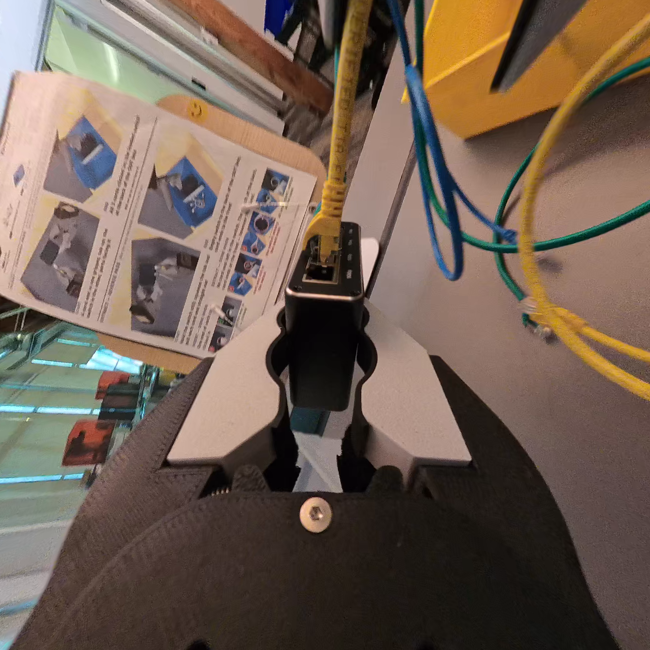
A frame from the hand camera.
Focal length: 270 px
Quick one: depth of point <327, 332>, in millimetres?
Point <327, 332> sits about 102 mm away.
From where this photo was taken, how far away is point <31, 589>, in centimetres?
The depth is 210.1 cm.
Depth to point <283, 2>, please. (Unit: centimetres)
It's roughly 164.4 cm from the lens.
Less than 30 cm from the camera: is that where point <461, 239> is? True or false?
true
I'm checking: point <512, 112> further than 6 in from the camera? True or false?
true
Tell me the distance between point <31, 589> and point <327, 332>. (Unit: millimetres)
roughly 3639 mm
